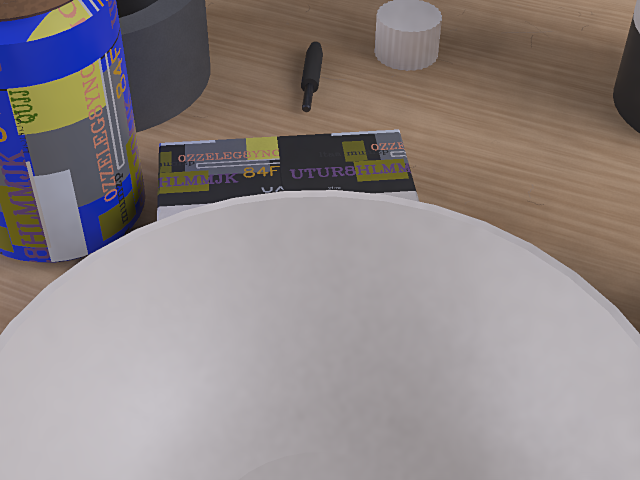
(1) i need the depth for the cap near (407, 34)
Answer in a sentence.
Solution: From the viewpoint of this photo, the cap near (407, 34) is 43.3 centimeters away.
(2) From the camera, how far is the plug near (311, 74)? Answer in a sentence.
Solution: From where the picture was taken, the plug near (311, 74) is about 42.8 centimeters away.
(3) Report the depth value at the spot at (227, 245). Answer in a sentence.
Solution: The camera sees the spot at (227, 245) at a depth of 28.7 centimeters.
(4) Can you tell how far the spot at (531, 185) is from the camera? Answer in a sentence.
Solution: The spot at (531, 185) appears at a camera distance of 38.6 centimeters.
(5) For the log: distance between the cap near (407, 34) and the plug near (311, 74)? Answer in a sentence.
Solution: The vector from the cap near (407, 34) to the plug near (311, 74) has a length of 4.8 centimeters.
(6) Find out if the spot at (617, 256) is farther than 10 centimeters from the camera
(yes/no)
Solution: yes
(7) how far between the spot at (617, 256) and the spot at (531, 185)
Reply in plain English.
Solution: Straight-line distance, the spot at (617, 256) to the spot at (531, 185): 4.8 centimeters.
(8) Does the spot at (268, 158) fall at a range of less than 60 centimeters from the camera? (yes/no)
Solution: yes
